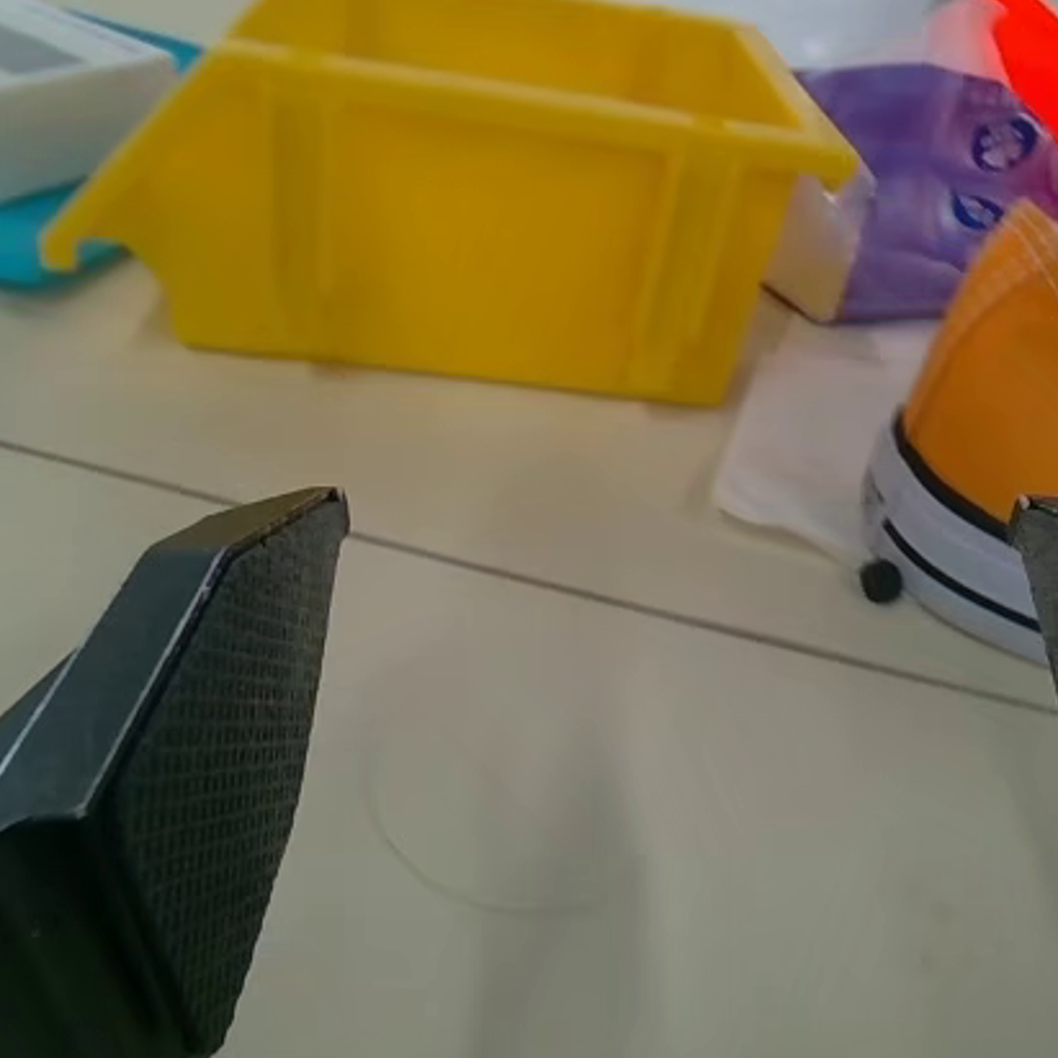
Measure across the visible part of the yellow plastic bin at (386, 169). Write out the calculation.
Actual size ~ 15.6 cm
Opposite edges: (143, 126), (777, 239)
Size in the image = sqrt((777 - 143)**2 + (239 - 126)**2) = 644 px
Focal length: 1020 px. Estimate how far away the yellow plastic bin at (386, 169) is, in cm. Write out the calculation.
Depth = focal length * actual size / size in the image = 1020 * 15.6 / 644 = 24.7 cm
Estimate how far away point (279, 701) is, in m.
0.082
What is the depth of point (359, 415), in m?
0.267
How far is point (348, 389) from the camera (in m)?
0.274
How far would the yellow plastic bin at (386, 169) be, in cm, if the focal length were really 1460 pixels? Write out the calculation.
Depth = focal length * actual size / size in the image = 1460 * 15.6 / 644 = 35.4 cm
